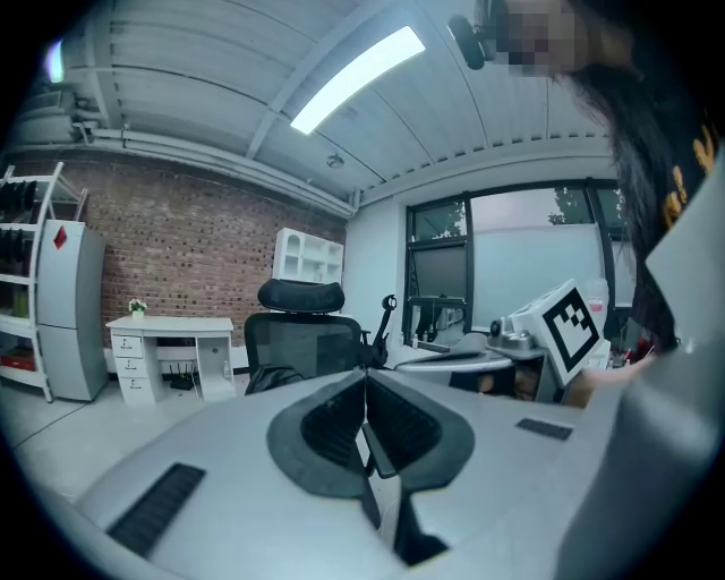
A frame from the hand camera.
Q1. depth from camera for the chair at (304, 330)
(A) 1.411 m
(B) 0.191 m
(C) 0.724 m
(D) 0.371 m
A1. C

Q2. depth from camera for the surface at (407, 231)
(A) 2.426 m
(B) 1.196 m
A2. A

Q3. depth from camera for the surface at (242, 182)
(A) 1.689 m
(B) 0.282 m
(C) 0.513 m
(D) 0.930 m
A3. A

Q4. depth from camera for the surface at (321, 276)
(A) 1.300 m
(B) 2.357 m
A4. B

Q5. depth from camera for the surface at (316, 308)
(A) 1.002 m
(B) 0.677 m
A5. B

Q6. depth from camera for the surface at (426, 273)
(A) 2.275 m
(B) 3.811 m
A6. A

